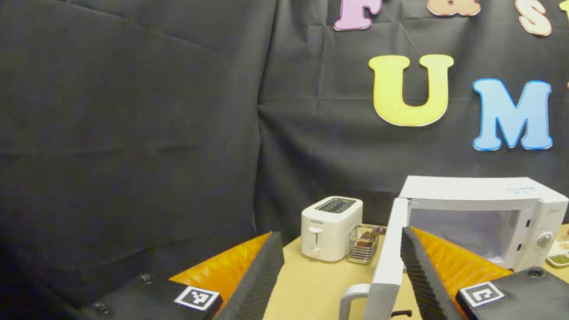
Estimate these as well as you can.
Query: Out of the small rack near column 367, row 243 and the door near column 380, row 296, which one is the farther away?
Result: small rack
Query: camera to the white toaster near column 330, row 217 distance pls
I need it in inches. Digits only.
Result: 26.2
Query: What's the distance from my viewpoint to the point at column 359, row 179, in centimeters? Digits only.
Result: 98.2
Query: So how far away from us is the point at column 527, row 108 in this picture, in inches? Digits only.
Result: 24.0
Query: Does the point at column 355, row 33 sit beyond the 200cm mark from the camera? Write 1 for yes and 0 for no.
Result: 0
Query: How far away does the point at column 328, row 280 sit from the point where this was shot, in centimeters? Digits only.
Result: 60.4
